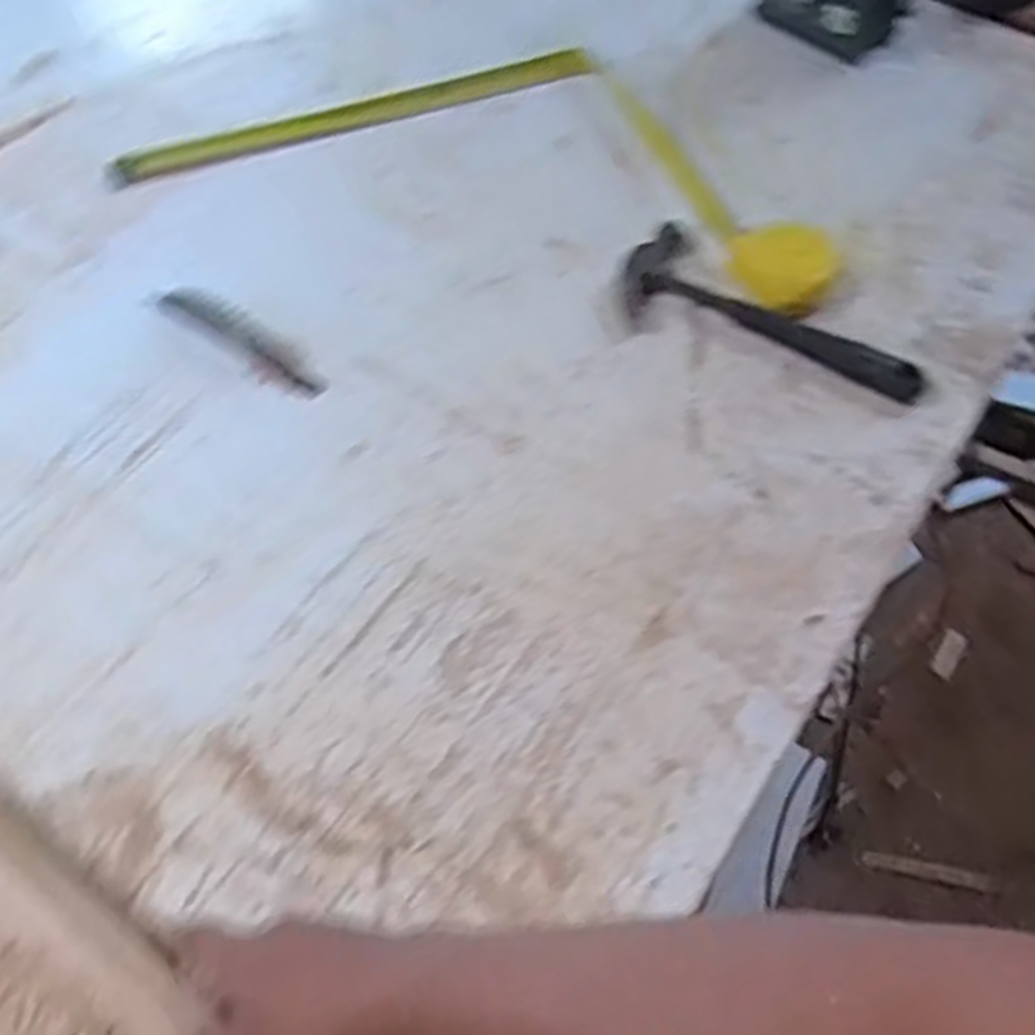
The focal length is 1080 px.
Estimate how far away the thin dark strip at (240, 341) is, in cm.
81.8
